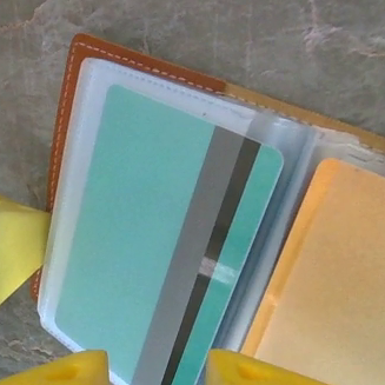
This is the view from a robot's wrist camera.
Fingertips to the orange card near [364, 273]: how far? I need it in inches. About 1.9 in.
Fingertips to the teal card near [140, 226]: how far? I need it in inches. About 1.8 in.
